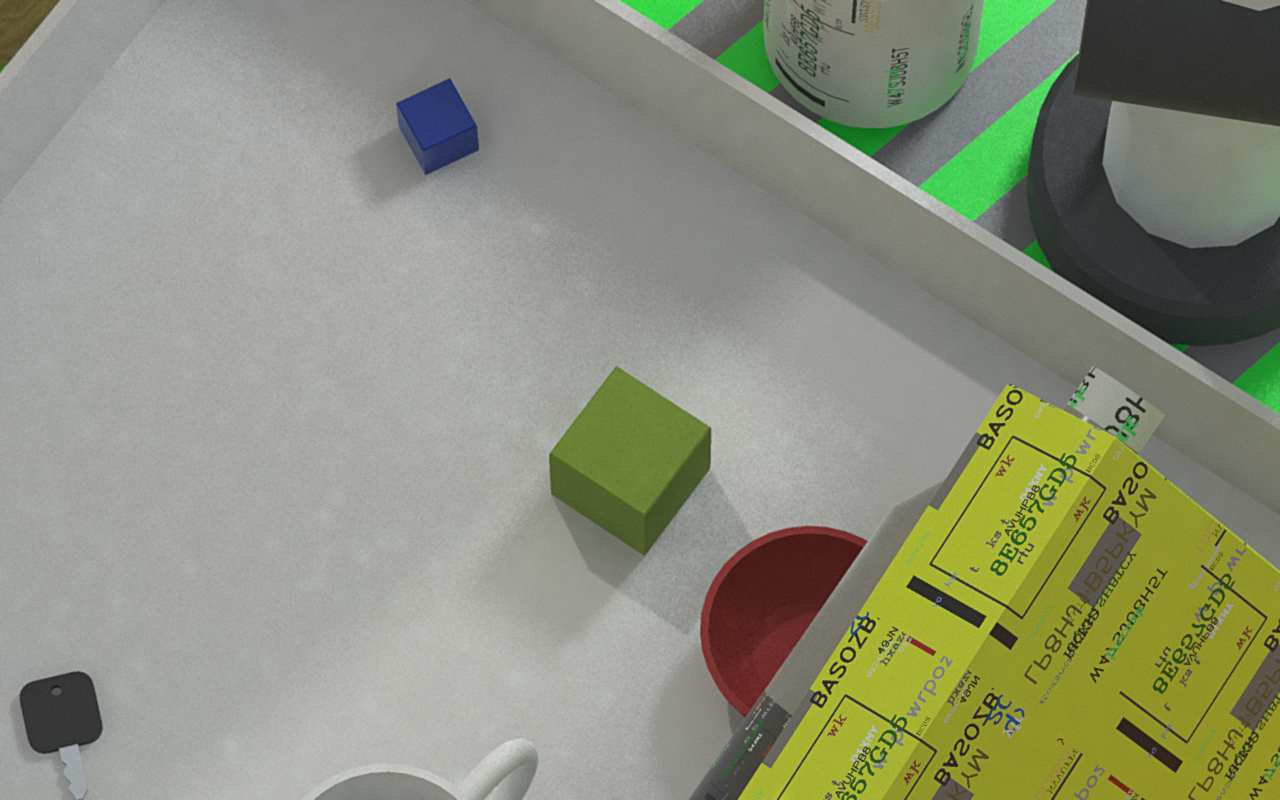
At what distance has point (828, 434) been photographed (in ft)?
6.126

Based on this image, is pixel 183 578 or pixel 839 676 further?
pixel 183 578

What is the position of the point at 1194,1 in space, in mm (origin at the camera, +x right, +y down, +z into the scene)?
(187, -134, 1691)

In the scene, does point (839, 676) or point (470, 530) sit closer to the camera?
point (839, 676)

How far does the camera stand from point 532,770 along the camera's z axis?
1.772 m

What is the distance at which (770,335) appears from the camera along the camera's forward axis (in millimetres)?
1882

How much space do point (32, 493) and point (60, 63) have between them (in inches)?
6.36

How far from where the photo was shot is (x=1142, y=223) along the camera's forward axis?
6.104ft

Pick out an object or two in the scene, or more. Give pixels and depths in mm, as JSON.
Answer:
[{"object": "cube", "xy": [630, 460], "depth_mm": 1818}]

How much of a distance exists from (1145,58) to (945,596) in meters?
0.218

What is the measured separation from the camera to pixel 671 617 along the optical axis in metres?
1.841

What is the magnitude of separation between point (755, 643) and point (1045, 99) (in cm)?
23.6

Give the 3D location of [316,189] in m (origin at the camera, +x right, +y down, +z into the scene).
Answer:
(-0.123, -0.080, 1.905)

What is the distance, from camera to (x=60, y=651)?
183.7cm

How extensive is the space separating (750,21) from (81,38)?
258 millimetres

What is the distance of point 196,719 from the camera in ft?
5.993

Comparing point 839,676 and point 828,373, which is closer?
point 839,676

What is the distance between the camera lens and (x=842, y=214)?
6.156 ft
